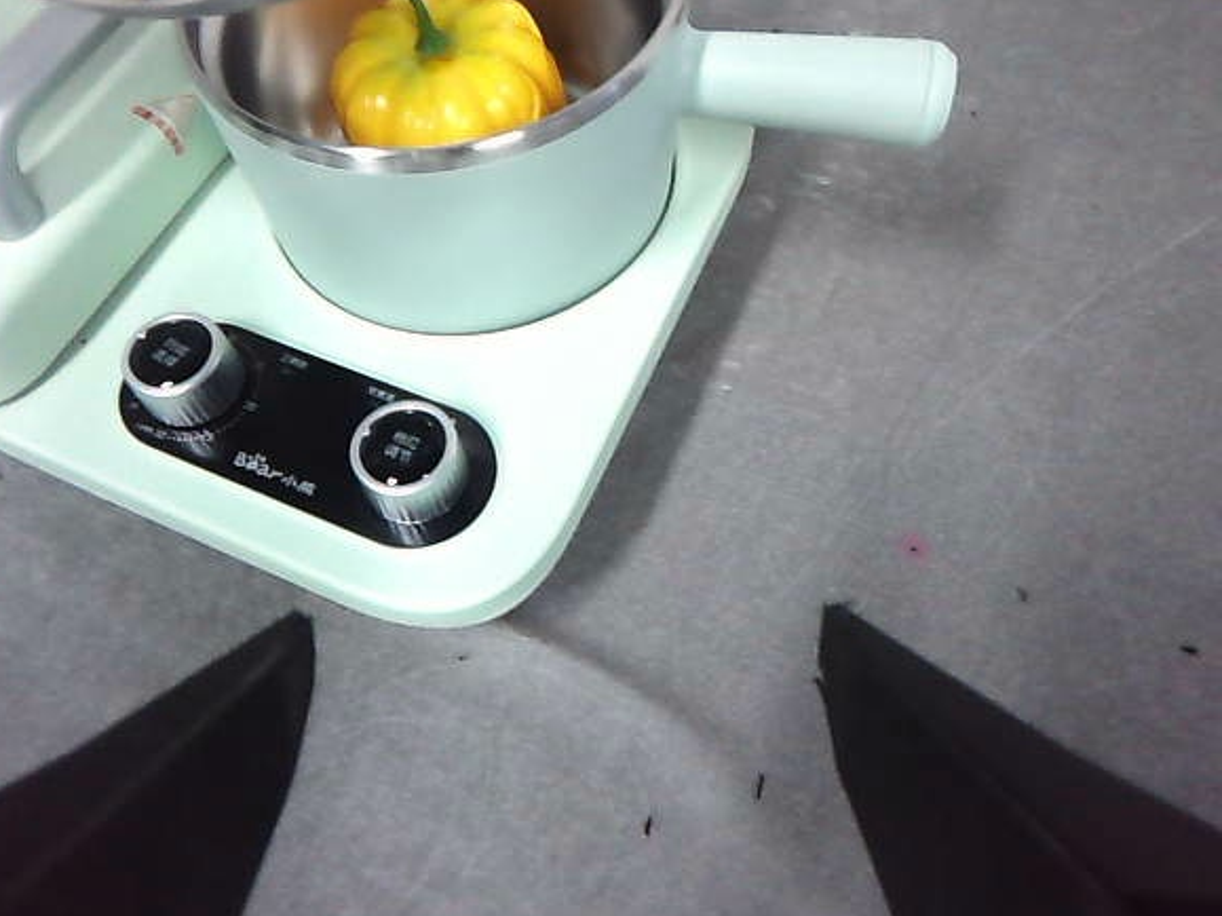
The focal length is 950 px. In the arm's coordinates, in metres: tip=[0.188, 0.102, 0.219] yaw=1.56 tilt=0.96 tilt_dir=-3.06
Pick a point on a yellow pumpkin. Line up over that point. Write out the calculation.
Yellow pumpkin: pixel (444, 70)
Going straight down, the gripper lands at: (644, 875)
Gap right in the image ≈ -0.052 m
Gap up in the image ≈ 0.227 m
Image right, in the arm's axes = (cos(yaw), sin(yaw)) = (cos(1.56), sin(1.56)) = (0.011, 1.000)
Image up, in the arm's axes = (-sin(yaw), cos(yaw)) = (-1.000, 0.011)
Move = gap right × image right + gap up × image up = -0.052 × (0.011, 1.000) + 0.227 × (-1.000, 0.011) = (-0.228, -0.050) m
Goal = tip + move = (0.188, 0.102) + (-0.228, -0.050) = (-0.040, 0.052) m
Distance to move = √((-0.228)² + (-0.050)²) = 0.233 m
Lined up before moving (within 0.02 m)? 0.233 ≥ 0.02, so no
